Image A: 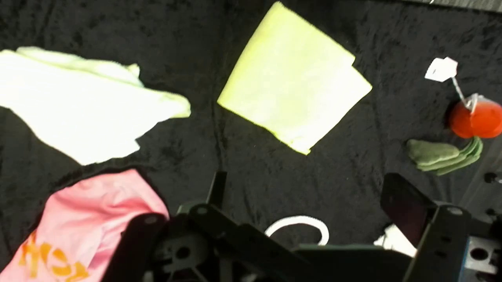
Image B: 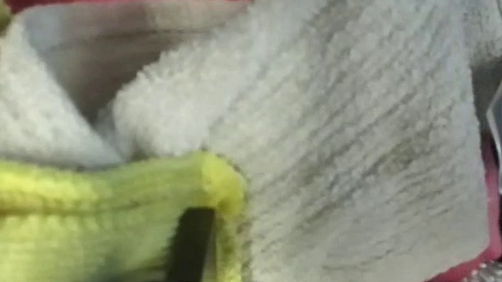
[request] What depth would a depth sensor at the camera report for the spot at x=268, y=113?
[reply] 5.6 inches.
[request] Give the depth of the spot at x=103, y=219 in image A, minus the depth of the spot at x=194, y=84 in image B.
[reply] 11.9 inches.
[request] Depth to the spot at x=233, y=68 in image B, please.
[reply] 5.5 inches.
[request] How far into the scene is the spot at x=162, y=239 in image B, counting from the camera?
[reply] 5.6 inches.
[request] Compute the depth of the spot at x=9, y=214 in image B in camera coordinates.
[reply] 4.9 inches.
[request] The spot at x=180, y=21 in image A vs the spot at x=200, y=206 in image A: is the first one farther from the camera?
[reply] Yep.
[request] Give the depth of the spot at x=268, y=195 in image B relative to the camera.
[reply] 5.8 inches.
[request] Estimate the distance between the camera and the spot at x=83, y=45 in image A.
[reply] 14.9 inches.
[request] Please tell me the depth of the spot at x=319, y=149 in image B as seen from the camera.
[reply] 5.7 inches.
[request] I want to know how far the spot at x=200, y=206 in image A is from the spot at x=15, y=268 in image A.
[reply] 23.1 inches.
